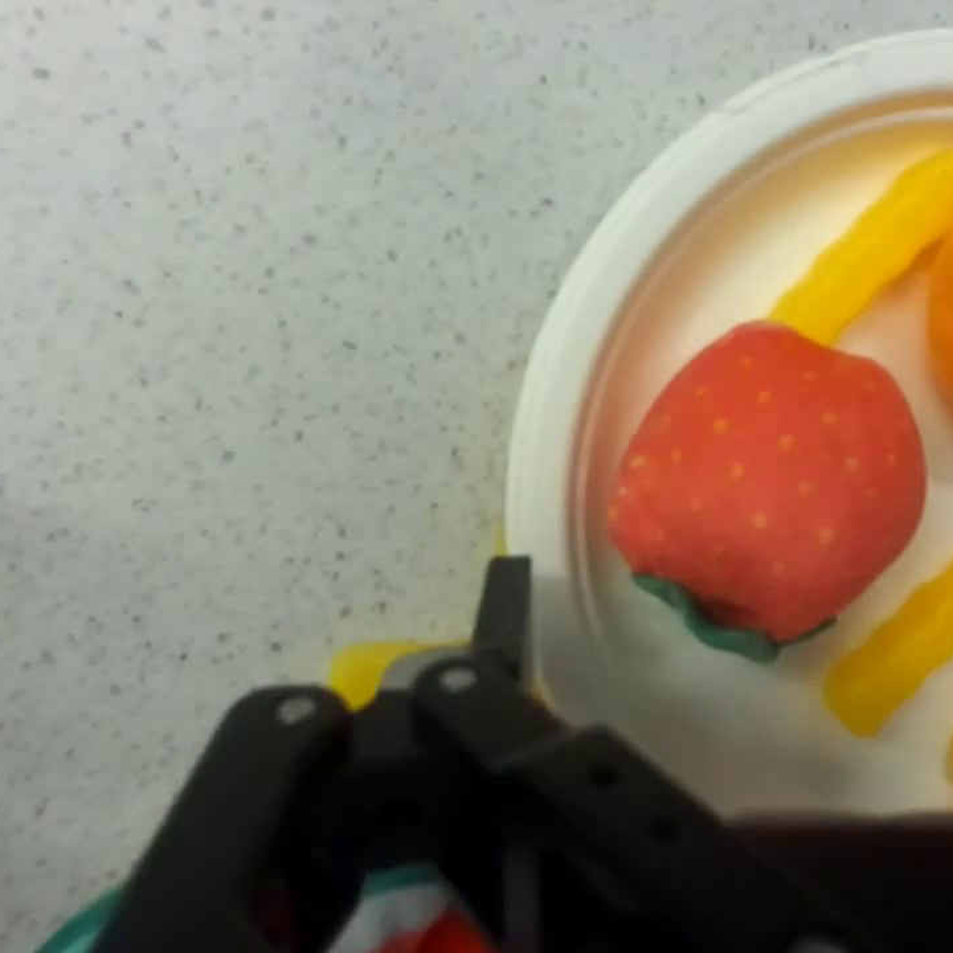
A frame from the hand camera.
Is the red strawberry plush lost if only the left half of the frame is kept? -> Yes
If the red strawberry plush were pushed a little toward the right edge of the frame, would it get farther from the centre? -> Yes
